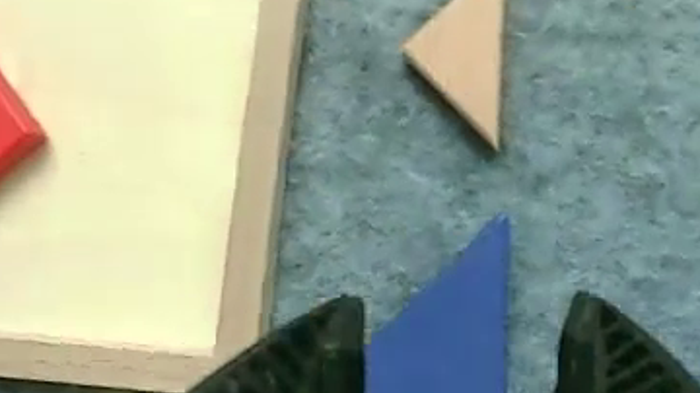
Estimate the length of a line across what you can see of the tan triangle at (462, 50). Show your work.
True size ≈ 2.3 cm
Edges: (403, 48), (502, 52)
Size in the image = √((502 - 403)² + (52 - 48)²) = 99 px
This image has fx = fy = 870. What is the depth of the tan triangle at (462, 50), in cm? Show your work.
Distance from the camera = focal length · true size / size in the image = 870 · 2.3 / 99 = 20.2 cm
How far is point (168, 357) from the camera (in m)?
0.206
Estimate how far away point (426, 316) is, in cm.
19.9
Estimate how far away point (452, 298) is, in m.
0.199
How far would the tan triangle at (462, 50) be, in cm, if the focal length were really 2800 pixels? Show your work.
Distance from the camera = focal length · true size / size in the image = 2800 · 2.3 / 99 = 65.1 cm
